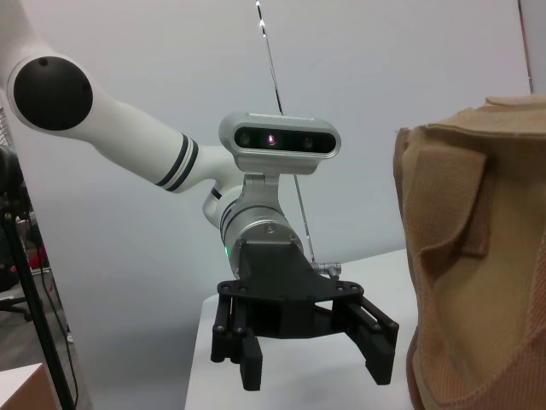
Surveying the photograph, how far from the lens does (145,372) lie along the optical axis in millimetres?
880

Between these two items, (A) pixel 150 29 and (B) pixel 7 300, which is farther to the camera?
(B) pixel 7 300

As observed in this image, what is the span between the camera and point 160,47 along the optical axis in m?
0.802

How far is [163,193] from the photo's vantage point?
0.835 m

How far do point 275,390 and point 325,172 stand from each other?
409mm

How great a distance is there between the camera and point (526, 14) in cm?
82.4

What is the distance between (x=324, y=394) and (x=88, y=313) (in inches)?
19.71

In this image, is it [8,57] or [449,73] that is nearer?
[8,57]

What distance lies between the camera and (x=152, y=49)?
0.801m

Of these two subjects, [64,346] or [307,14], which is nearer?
[307,14]

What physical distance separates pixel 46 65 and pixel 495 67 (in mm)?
690

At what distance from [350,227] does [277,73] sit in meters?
0.280

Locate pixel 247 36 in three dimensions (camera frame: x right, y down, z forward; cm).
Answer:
(-4.9, -26.6, 81.3)

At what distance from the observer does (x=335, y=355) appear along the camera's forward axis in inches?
22.52

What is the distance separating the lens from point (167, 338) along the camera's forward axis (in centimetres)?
87.2

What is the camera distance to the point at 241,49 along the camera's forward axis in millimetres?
815

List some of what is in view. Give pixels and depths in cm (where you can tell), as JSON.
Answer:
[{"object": "tripod leg", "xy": [43, 342], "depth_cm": 149.2}, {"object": "bag", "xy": [478, 283]}]

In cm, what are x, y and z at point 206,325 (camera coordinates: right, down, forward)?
(-10.6, 17.5, 75.8)
